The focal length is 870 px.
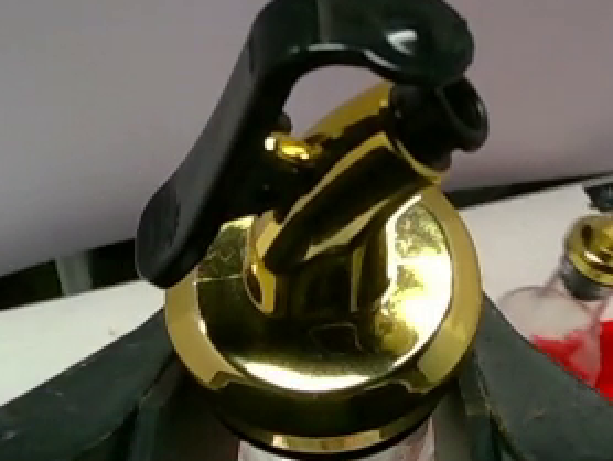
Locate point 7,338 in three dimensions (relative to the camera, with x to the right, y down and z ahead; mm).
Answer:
(-200, 72, 602)

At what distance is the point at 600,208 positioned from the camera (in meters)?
0.759

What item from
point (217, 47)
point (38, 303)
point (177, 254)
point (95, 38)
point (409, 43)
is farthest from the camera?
point (38, 303)

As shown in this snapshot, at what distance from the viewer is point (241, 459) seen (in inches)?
4.97

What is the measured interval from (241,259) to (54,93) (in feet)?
1.470

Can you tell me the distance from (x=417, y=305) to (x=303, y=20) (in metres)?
0.043

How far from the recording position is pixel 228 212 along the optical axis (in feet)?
0.311

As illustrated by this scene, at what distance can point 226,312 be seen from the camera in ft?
0.354

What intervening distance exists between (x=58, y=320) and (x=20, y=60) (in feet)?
0.647

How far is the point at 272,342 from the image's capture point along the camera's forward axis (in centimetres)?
10.5

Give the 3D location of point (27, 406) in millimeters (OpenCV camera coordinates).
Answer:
(-27, 17, 88)

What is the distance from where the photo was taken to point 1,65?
49.6 cm

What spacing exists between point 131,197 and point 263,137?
556mm

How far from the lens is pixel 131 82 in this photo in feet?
1.780

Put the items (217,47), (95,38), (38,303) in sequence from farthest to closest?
(38,303) → (217,47) → (95,38)

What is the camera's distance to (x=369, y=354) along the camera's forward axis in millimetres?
104

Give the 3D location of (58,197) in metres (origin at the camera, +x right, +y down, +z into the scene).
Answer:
(-0.168, -0.023, 0.603)

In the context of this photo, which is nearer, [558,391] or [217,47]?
[558,391]

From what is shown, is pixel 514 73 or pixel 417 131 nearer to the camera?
pixel 417 131

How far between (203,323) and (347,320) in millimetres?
17

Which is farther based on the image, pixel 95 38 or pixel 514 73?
pixel 514 73

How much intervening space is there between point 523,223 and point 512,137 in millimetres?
75

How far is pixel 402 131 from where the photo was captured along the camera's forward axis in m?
0.085
